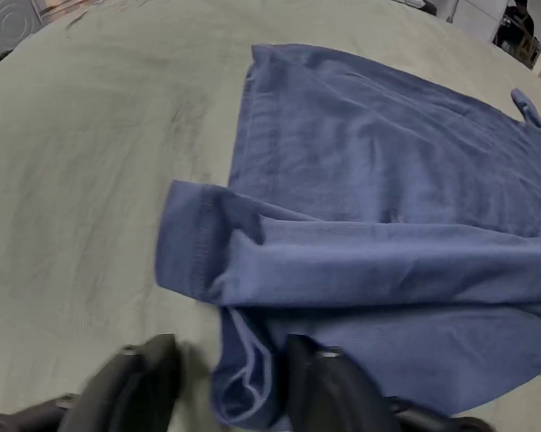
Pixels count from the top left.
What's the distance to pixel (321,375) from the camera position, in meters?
It's about 0.071 meters away.

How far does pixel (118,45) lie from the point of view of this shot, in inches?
Maybe 10.0 inches.

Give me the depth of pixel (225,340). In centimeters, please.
The depth is 9.4 centimeters.

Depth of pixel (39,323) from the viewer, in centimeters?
Roughly 8.9 centimeters from the viewpoint.

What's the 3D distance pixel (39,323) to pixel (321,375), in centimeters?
My estimate is 14.2 centimeters.

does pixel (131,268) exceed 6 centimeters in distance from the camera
Yes.

